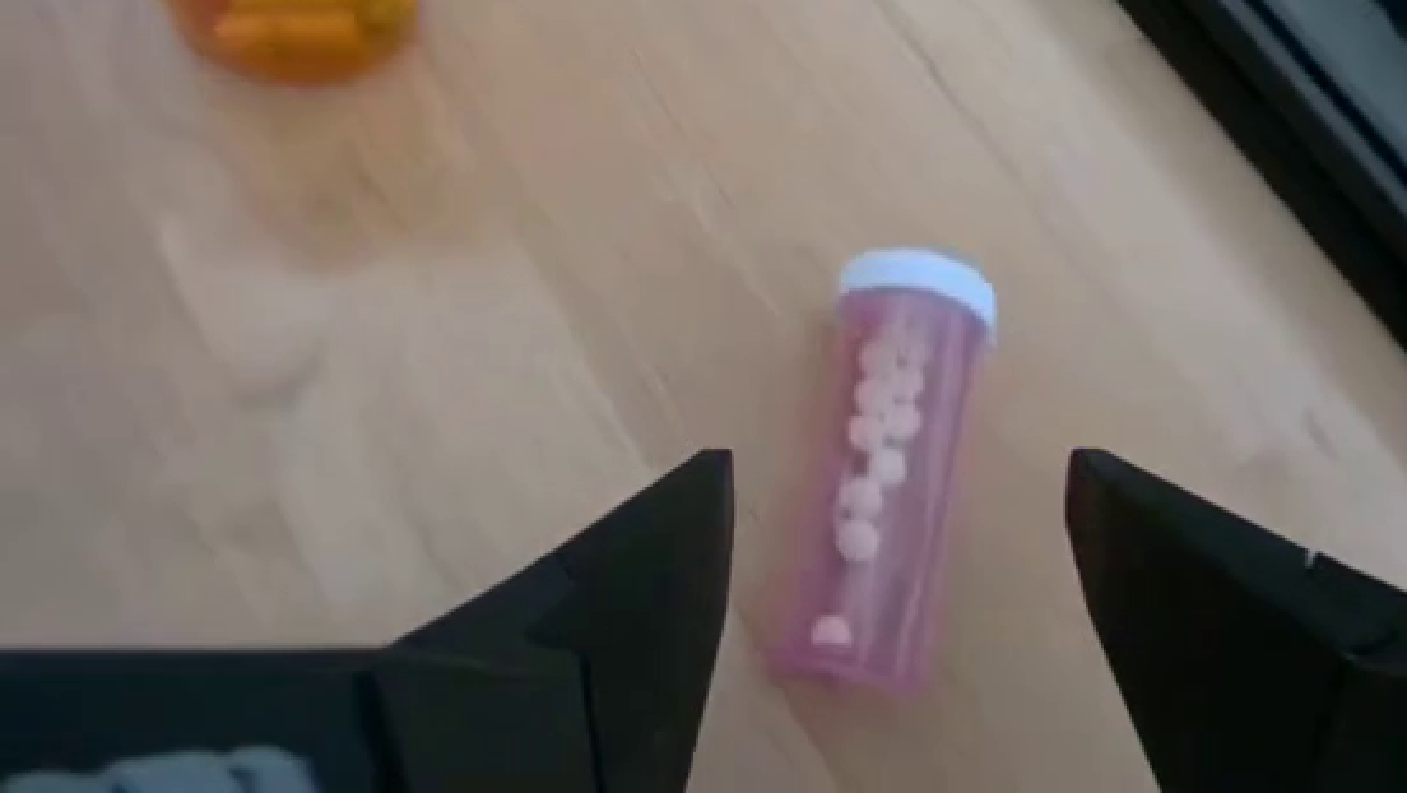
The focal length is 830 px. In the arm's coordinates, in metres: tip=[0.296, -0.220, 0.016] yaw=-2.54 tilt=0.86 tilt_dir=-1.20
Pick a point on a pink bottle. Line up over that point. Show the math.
Pink bottle: at (880, 501)
Going straight down, the gripper lands at: (843, 526)
Gap right in the picture ≈ 0.006 m
Gap up in the picture ≈ 0.004 m
Picture right, in the arm's axes = (cos(yaw), sin(yaw)) = (cos(-2.54), sin(-2.54)) = (-0.824, -0.566)
Picture up, in the arm's axes = (-sin(yaw), cos(yaw)) = (0.566, -0.824)
Move = gap right · picture right + gap up · picture up = 0.006 · (-0.824, -0.566) + 0.004 · (0.566, -0.824) = (-0.003, -0.007) m
New position = tip + move = (0.296, -0.220) + (-0.003, -0.007) = (0.293, -0.227) m
Distance to move = √((-0.003)² + (-0.007)²) = 0.008 m
Lined up before moving (within 0.02 m)? 0.008 < 0.02, so yes
